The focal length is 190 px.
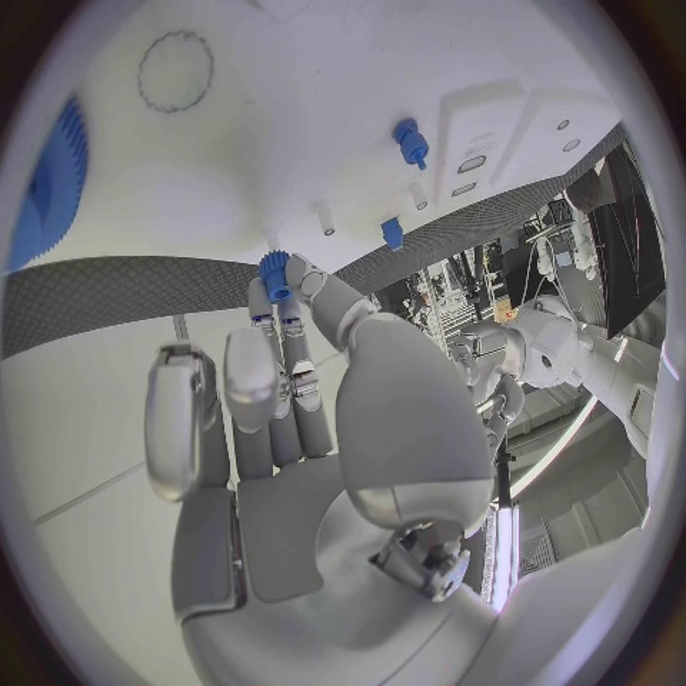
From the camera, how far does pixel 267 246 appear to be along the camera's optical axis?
0.139 meters

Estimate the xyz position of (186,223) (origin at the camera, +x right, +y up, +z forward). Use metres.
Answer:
(-0.080, 0.051, 0.078)

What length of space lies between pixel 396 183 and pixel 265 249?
0.358ft

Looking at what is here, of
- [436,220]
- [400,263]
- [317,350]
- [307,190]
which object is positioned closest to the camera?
[307,190]

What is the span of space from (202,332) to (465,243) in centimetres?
97.6

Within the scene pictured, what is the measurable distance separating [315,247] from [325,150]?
0.098 meters

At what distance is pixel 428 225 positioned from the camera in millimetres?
228

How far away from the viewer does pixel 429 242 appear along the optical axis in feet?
1.022

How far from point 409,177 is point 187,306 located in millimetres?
227

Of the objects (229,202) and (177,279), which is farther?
(177,279)

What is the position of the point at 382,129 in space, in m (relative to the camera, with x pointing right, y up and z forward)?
(0.023, 0.087, 0.074)

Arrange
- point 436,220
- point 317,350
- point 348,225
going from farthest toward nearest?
point 317,350 > point 436,220 > point 348,225

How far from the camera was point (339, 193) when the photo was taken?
0.115 metres

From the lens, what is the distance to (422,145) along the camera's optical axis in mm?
73

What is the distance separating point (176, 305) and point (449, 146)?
24.9 cm

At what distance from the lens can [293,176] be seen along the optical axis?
0.289 ft

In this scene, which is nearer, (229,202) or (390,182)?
(229,202)

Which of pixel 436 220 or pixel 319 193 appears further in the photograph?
pixel 436 220

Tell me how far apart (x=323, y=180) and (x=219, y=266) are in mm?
101

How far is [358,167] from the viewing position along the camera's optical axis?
98mm

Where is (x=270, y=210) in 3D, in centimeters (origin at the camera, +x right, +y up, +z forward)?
(-4.1, 6.6, 10.6)

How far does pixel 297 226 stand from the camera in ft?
0.437

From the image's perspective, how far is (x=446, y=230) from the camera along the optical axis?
0.274 m
